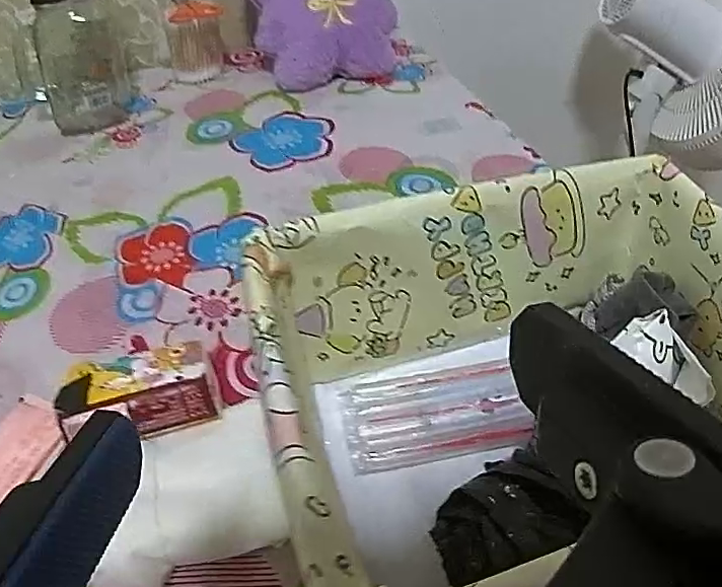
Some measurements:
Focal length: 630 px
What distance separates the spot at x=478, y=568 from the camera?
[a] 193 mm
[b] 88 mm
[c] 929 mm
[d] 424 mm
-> [a] 193 mm
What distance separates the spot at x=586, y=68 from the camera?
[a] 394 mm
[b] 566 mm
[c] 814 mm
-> [c] 814 mm
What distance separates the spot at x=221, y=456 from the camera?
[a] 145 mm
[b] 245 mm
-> [b] 245 mm
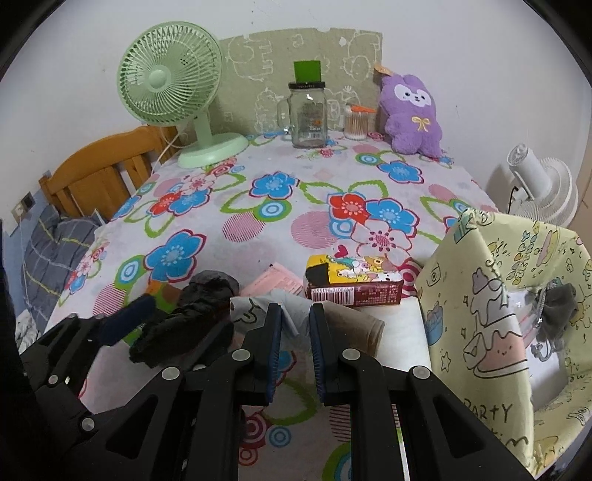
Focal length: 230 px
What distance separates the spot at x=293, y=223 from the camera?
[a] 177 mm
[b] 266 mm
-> [b] 266 mm
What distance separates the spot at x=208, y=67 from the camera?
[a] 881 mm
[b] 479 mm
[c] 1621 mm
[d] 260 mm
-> [d] 260 mm
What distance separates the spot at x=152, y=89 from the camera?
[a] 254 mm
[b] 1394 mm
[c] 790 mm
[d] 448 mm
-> [a] 254 mm
